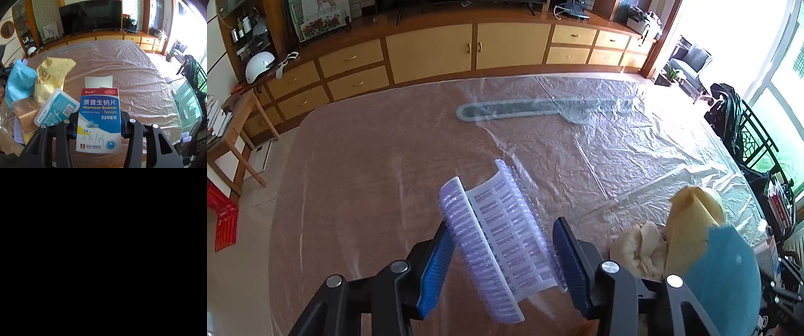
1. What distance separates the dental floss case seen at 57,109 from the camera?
Somewhere near 11.2 cm.
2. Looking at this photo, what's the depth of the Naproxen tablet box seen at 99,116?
8.2 cm.
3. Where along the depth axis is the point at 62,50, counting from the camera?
That's 31.6 cm.
